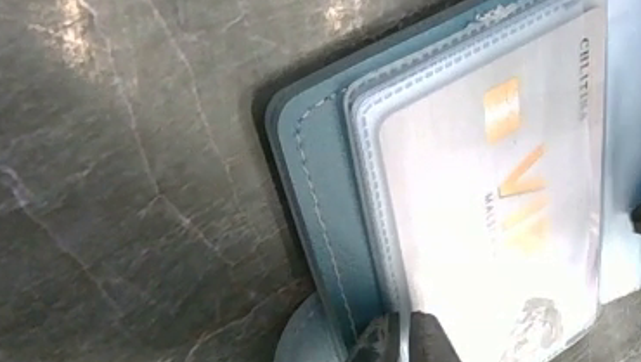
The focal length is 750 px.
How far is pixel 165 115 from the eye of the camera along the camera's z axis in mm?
109

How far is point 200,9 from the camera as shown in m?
0.106

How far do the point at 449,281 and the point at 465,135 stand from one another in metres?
0.031

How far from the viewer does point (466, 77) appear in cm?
12.9

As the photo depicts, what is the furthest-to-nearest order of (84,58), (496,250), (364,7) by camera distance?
1. (496,250)
2. (364,7)
3. (84,58)

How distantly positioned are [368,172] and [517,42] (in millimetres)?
36

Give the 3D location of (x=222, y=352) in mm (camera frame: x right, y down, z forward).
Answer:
(-17, 30, 132)

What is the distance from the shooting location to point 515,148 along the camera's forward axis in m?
0.143

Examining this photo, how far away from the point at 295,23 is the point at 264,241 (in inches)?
1.43

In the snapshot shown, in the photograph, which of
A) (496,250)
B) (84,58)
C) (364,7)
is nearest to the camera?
(84,58)

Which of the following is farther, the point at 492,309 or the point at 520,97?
the point at 492,309

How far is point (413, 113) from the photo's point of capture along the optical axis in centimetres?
12.5

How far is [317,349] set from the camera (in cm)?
13.8

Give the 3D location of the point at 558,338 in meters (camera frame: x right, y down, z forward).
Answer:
(0.060, 0.040, 0.181)

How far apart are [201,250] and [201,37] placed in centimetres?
3.4

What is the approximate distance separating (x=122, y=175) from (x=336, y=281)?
0.143ft

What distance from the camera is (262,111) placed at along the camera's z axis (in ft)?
0.387

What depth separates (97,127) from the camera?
4.11 inches

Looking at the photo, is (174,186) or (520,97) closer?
(174,186)

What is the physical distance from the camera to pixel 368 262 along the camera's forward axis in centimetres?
13.5

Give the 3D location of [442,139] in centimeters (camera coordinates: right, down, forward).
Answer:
(2.2, -0.7, 13.1)

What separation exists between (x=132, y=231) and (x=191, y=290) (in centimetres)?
1.6

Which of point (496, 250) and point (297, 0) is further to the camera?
point (496, 250)
